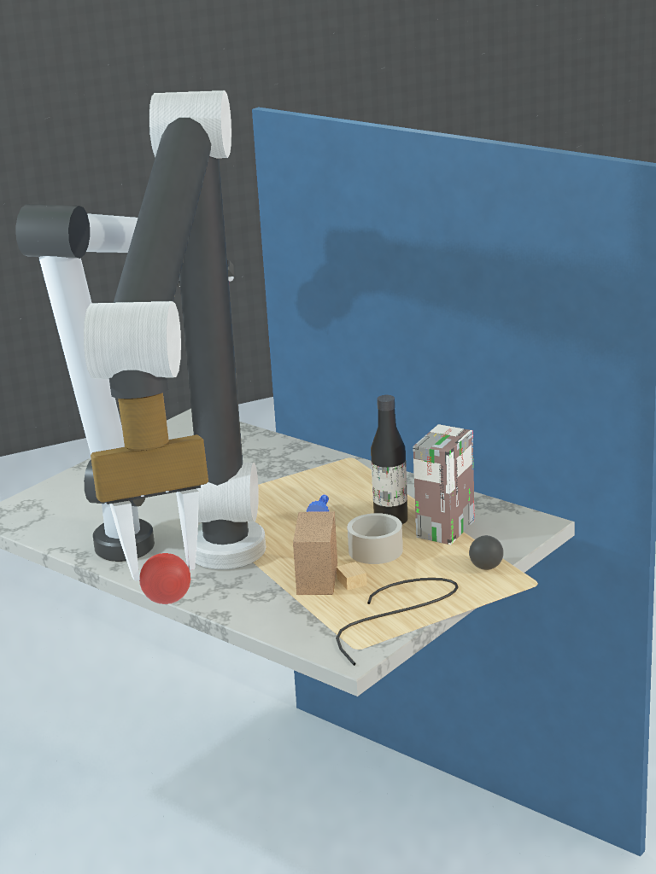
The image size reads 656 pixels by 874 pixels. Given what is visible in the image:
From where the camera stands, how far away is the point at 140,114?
16.619ft

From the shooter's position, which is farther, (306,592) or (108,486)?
(306,592)

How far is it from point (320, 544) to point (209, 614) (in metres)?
0.210

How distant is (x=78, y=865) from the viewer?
3.392m

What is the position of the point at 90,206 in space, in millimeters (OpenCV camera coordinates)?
(-756, -731, 5109)

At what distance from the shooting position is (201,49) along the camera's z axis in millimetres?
5068

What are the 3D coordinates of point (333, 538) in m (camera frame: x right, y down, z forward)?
(0.009, 0.165, 2.619)

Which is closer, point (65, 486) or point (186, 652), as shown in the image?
point (65, 486)

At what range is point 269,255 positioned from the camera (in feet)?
11.126

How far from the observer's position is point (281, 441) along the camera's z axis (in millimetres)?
3148

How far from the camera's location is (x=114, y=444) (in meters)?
2.650

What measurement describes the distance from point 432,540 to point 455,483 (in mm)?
113

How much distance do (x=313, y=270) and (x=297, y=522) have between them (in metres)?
0.856

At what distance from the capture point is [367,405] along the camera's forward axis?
336.3 centimetres

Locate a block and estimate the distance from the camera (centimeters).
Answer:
[351,575], 260.4 centimeters

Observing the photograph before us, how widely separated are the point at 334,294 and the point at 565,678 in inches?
36.09

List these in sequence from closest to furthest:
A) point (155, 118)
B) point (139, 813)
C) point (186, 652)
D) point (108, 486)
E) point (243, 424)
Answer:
point (108, 486) → point (155, 118) → point (243, 424) → point (139, 813) → point (186, 652)

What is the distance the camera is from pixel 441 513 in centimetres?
271.0
